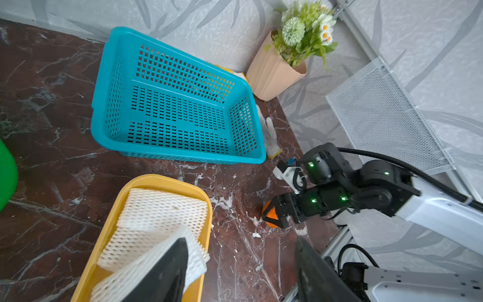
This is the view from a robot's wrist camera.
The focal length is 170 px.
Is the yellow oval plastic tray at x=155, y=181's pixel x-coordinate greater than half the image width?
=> no
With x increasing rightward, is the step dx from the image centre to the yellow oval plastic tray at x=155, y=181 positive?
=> no
